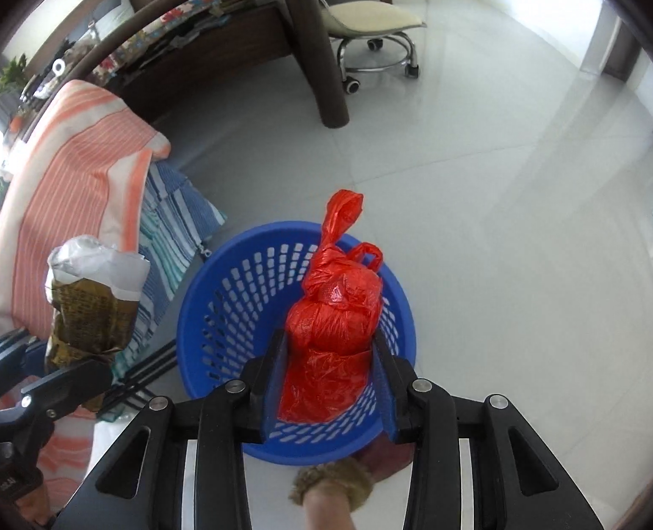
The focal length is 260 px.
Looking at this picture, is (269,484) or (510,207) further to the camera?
(510,207)

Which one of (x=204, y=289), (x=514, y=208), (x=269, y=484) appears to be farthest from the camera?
(x=514, y=208)

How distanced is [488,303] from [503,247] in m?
0.127

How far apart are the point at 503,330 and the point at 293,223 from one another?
0.448m

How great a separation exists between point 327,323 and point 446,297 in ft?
1.375

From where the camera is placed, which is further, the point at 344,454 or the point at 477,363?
the point at 477,363

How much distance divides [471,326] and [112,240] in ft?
1.808

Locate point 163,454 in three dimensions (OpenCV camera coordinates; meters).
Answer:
(-0.041, 0.048, 0.043)

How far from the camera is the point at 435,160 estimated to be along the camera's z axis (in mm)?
536

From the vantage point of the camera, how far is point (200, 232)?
461 mm

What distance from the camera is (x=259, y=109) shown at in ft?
2.173

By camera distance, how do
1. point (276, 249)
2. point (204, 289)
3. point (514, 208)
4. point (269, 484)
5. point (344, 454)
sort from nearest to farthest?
point (344, 454) → point (204, 289) → point (276, 249) → point (269, 484) → point (514, 208)

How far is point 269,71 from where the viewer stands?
72.2 centimetres

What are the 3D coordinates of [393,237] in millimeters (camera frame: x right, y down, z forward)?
(132, -54, 502)

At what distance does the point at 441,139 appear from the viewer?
0.549 meters

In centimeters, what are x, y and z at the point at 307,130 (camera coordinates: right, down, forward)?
(-4.9, -34.6, 60.9)

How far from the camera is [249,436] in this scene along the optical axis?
0.060 m

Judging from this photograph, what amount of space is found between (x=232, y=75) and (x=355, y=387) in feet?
2.815

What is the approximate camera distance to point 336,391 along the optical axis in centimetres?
10.7

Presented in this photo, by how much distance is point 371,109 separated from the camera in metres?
0.604

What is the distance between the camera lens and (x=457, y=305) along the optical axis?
0.449 m

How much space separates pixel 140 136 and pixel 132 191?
0.163 meters

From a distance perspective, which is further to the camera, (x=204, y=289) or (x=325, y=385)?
(x=204, y=289)
